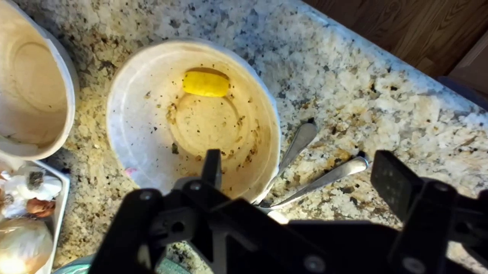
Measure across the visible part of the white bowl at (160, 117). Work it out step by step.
Actual size ≈ 19.2 cm
Edge pixels: (107, 109), (278, 124)
Apparent size = √((278 − 107)² + (124 − 109)²) = 172 px
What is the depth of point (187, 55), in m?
0.292
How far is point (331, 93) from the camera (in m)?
0.309
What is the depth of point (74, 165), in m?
0.437
